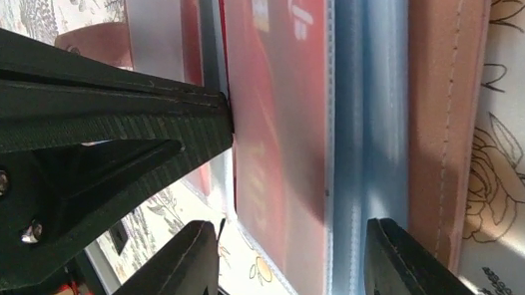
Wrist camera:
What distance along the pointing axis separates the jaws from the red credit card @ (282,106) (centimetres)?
1.9 cm
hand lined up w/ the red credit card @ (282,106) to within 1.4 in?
Yes
